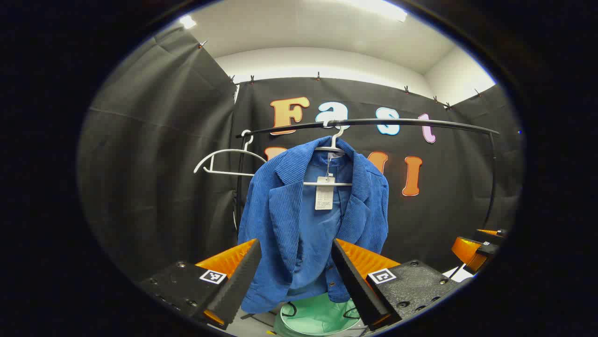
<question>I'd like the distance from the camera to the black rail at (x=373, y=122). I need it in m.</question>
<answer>0.313 m</answer>
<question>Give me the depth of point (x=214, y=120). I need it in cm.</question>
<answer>81.6 cm</answer>
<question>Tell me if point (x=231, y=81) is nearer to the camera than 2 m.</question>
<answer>Yes</answer>
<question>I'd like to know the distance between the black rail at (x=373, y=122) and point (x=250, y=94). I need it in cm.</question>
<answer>105.0 cm</answer>
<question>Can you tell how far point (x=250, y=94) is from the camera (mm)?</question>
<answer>1006 mm</answer>
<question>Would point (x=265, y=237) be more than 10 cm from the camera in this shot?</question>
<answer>Yes</answer>
